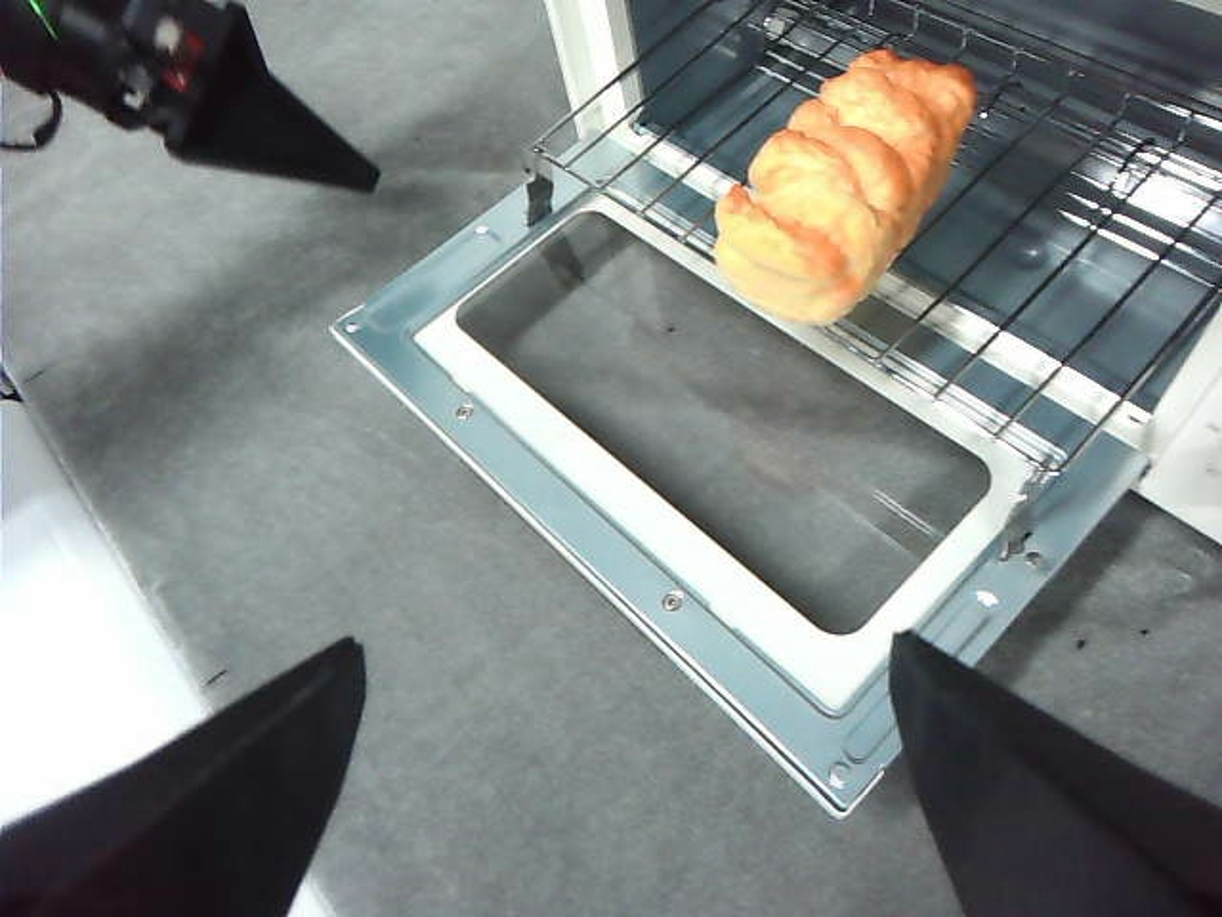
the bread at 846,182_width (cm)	6
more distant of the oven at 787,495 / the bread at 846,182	oven
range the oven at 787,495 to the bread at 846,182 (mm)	132
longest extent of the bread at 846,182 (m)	0.10
